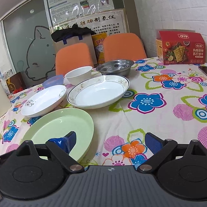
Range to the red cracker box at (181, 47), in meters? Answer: ~0.393 meters
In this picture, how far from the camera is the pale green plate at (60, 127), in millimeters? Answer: ~263 millimeters
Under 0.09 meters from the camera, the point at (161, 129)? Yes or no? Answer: no
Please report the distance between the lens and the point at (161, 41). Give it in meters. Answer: ~0.406 meters
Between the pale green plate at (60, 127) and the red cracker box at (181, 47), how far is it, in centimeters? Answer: ~54.2 centimeters
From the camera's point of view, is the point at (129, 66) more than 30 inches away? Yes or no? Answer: no
